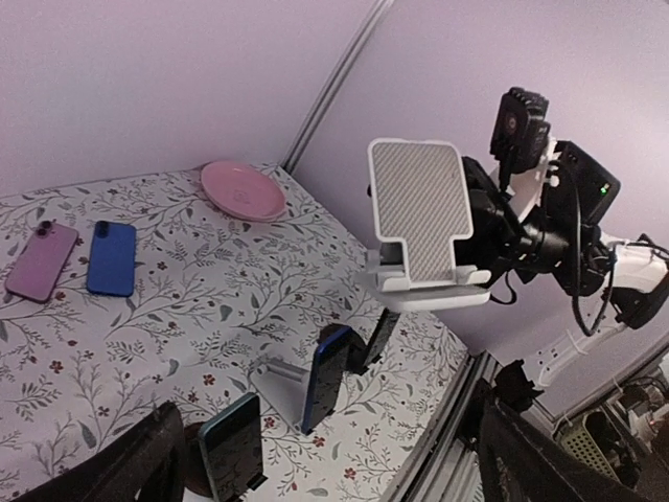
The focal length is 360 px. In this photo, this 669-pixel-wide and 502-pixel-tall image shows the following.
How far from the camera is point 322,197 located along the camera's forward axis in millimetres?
977

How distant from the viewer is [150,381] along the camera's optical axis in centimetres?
37.6

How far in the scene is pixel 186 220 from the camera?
0.621 metres

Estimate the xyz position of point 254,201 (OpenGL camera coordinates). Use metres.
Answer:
(-0.168, 0.097, -0.768)

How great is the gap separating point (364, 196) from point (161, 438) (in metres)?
0.856

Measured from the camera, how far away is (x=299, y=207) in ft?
2.828

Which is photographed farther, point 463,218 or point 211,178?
point 211,178

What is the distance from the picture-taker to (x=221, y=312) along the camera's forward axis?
517 mm

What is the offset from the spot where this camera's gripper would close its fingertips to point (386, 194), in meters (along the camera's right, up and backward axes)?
(0.033, 0.083, -0.121)

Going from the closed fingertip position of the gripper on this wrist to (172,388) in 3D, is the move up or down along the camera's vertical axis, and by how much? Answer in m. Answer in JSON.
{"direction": "down", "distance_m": 0.124}

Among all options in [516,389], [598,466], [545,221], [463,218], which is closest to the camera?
[463,218]

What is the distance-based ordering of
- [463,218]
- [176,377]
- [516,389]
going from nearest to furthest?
[463,218] < [176,377] < [516,389]

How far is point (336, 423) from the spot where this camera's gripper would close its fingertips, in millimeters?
427

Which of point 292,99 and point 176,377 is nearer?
point 176,377

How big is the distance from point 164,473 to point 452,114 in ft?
2.672

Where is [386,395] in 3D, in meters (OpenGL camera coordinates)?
(0.092, -0.250, -0.555)

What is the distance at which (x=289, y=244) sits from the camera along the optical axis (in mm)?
733

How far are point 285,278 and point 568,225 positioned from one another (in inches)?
19.21

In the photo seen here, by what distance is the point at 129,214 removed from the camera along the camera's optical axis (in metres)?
0.550

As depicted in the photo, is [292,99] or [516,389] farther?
[292,99]

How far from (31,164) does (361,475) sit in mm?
690

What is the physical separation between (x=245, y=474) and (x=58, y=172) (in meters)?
0.552

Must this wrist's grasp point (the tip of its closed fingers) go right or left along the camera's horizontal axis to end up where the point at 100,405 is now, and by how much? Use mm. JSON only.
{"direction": "left", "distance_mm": 261}

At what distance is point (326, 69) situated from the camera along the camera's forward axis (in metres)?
0.824

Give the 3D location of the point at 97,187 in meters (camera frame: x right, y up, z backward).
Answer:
(-0.427, 0.106, -0.552)

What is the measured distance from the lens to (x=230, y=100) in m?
0.683

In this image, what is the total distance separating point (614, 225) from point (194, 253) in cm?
82.0
